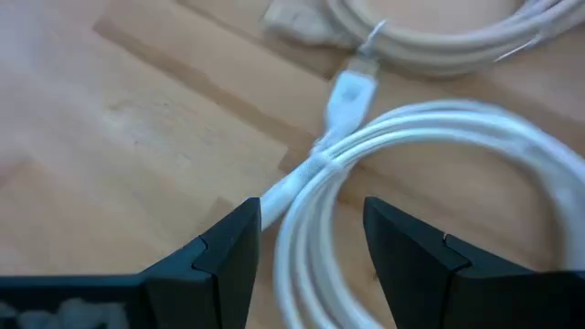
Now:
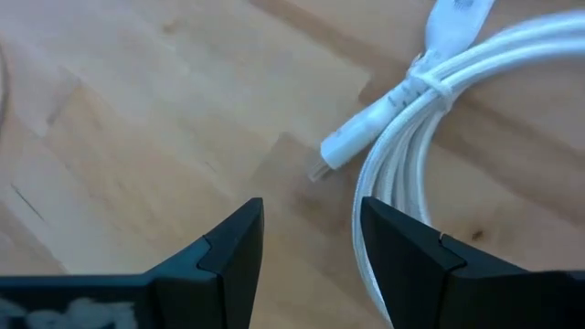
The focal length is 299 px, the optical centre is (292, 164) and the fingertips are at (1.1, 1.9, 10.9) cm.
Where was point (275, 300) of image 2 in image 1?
out of view
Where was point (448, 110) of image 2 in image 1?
[345, 178]
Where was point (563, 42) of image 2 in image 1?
[427, 128]
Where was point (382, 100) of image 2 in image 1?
[293, 172]
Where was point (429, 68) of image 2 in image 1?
[327, 147]
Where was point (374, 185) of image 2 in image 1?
[292, 241]
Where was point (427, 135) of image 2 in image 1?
[330, 199]
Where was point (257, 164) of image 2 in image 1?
[196, 226]
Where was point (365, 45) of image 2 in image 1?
[281, 123]
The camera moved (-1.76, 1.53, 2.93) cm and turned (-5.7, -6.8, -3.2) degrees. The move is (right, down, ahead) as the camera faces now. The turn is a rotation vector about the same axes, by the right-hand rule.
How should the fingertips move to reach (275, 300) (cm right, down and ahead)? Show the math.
Same point in image 1: out of view, so can't triangulate
Estimated depth: about 13.7 cm
Right of the camera = (x - centre x) * depth / focal length = (275 - 292) * 13.7 / 299 = -0.8 cm
Down from the camera = (y - centre y) * depth / focal length = (300 - 164) * 13.7 / 299 = 6.2 cm
Offset = (right, down, depth) - fingertips = (-0.8, 6.2, 13.7) - (1.1, 1.9, 10.9) = (-1.9, 4.3, 2.8) cm
Between the fingers? no
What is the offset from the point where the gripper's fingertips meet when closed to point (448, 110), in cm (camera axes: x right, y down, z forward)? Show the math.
Same point in image 1: (345, 178)
Lens distortion: small
With the camera's turn undone = (345, 178) rotated by (5.7, 6.8, 3.2) degrees = (383, 152)
Disparity in x = 383 - 448 = -65 px
Pixels from centre = 383 - 292 = 91 px
Depth = (focal length * move right - pixels from centre * move ahead) / disparity = (299 * (-1.76) - 91 * 2.93) / (-65) = (-526.24 - 266.63) / (-65) = -792.87 / (-65) = 12.2 cm
Right of the camera = (x - centre x) * depth / focal length = (448 - 292) * 12.2 / 299 = 6.4 cm
Down from the camera = (y - centre y) * depth / focal length = (110 - 164) * 12.2 / 299 = -2.2 cm
Offset = (right, down, depth) - fingertips = (6.4, -2.2, 12.2) - (1.1, 1.9, 10.9) = (5.3, -4.1, 1.3) cm
Between the fingers? no
